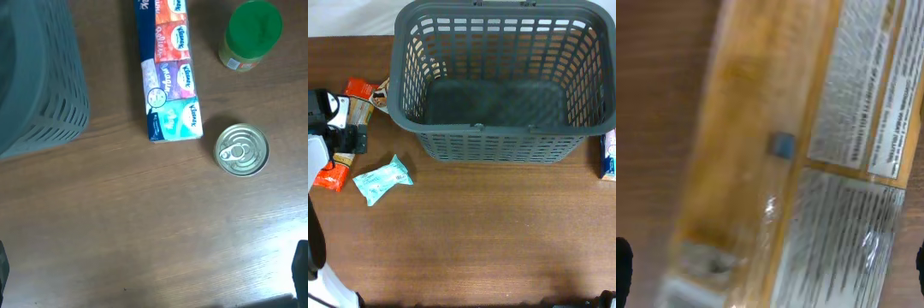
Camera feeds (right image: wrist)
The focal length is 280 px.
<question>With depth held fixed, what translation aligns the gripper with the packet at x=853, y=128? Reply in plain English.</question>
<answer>2.5 centimeters right and 3.8 centimeters up, roughly.</answer>
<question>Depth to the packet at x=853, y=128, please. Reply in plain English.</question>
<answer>The packet at x=853, y=128 sits about 9.6 centimeters away.</answer>
